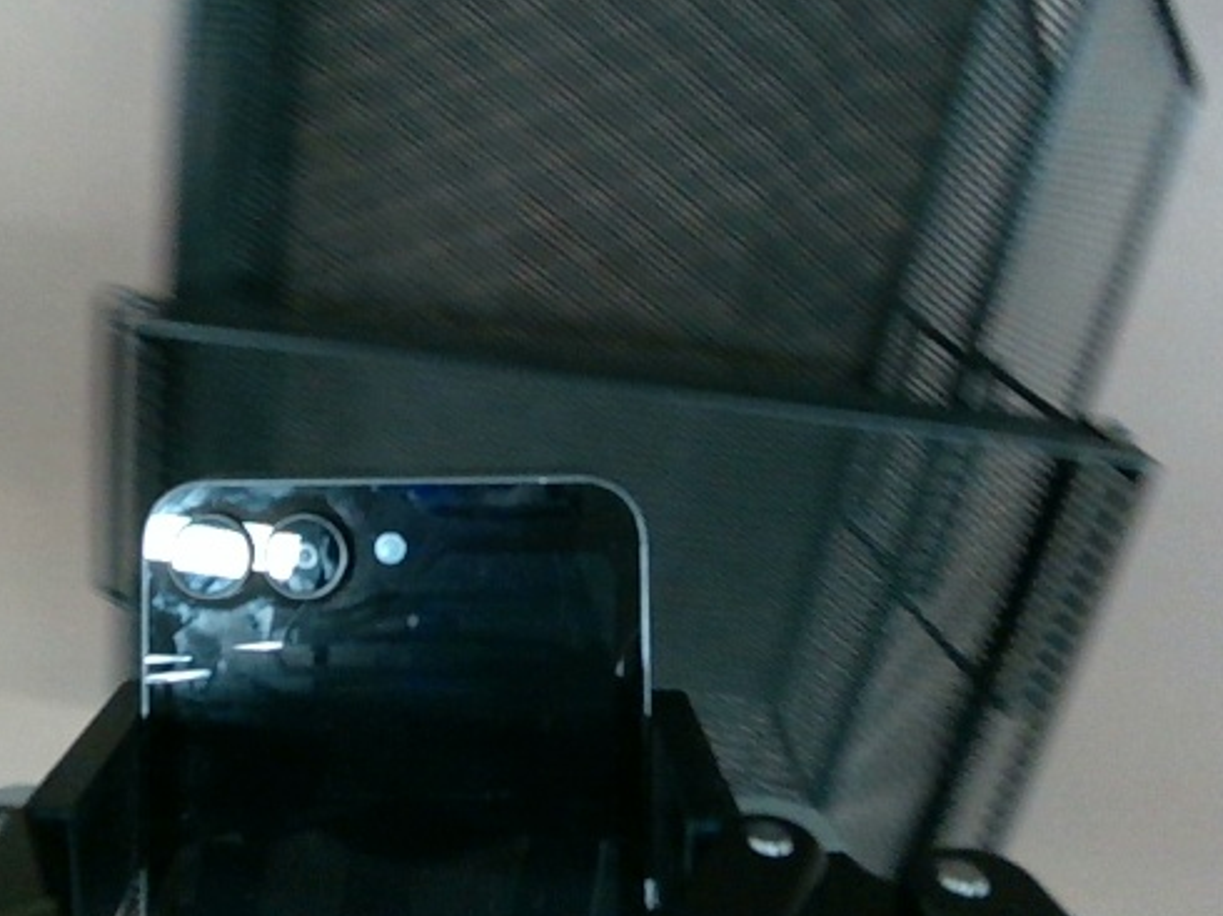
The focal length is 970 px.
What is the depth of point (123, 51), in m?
0.347
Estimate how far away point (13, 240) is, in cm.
36.9
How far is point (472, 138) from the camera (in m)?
0.357
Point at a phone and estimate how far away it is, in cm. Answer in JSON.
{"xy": [400, 682], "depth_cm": 13.7}
